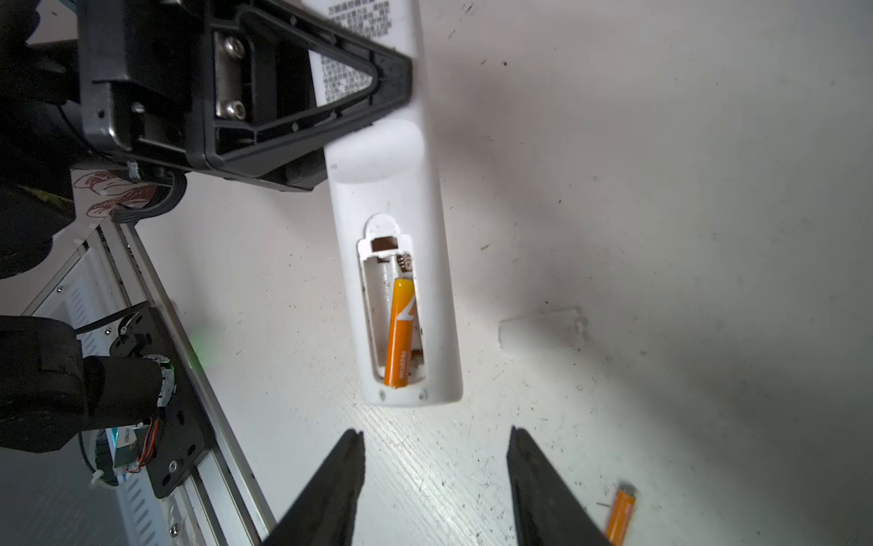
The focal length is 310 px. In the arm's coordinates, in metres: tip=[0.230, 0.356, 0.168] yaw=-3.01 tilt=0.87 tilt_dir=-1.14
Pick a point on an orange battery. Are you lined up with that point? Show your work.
Orange battery: pixel (404, 287)
Spot straight below the gripper: (499, 410)
Gap right in the image ~ -0.018 m
Gap up in the image ~ 0.054 m
Image right, in the arm's axes = (cos(yaw), sin(yaw)) = (cos(-3.01), sin(-3.01)) = (-0.991, -0.131)
Image up, in the arm's axes = (-sin(yaw), cos(yaw)) = (0.131, -0.991)
Move = gap right * image right + gap up * image up = -0.018 * (-0.991, -0.131) + 0.054 * (0.131, -0.991) = (0.025, -0.051) m
Target = tip + move = (0.230, 0.356) + (0.025, -0.051) = (0.255, 0.305) m
Length of the move = sqrt(0.025**2 + (-0.051)**2) = 0.057 m
Lined up (within 0.02 m)? 0.057 >= 0.02, so no
